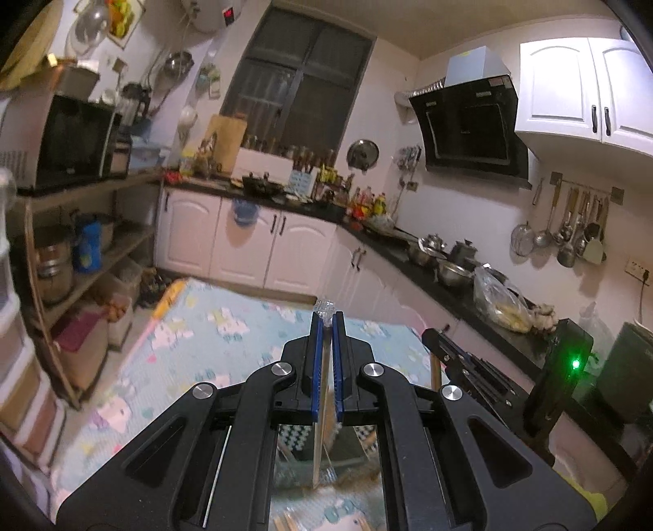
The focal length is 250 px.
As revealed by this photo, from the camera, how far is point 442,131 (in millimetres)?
1389

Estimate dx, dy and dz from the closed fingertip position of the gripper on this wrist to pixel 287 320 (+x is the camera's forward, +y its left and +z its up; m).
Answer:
(0.553, 0.105, -0.132)

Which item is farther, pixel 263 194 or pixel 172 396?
pixel 263 194

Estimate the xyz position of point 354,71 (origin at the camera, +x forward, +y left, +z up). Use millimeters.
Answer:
(1986, -290, 1879)

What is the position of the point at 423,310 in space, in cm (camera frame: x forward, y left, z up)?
(88.9, -36.9, -18.9)

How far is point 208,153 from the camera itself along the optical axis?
5.512 feet

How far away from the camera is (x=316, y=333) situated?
102 mm

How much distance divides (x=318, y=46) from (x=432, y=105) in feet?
4.73

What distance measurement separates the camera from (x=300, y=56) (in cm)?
184.0

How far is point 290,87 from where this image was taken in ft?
6.39

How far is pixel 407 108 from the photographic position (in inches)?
83.46

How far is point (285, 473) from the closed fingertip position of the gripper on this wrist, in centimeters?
22.9

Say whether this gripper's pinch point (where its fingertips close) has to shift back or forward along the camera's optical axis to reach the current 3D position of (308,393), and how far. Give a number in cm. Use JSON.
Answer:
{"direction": "back", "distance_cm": 5.9}

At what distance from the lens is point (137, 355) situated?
1.177ft

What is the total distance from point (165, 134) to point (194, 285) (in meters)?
1.51

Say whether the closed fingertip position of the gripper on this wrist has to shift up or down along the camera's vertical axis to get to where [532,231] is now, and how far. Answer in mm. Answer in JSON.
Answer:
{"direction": "up", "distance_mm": 174}

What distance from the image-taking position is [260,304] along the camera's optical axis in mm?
717

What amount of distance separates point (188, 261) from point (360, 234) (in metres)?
1.20

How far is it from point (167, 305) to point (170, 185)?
1191 millimetres

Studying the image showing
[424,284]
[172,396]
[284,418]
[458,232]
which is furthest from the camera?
[458,232]

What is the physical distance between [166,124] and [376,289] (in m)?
1.85

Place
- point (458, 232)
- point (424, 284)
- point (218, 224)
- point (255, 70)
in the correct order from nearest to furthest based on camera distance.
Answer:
point (424, 284) < point (458, 232) < point (218, 224) < point (255, 70)

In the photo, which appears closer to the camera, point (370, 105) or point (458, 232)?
point (458, 232)

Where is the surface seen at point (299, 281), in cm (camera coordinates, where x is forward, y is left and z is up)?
(189.3, 19.7, -15.8)

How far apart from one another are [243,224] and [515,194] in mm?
1670

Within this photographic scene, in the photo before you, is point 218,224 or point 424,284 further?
point 218,224

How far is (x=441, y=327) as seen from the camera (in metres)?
0.78
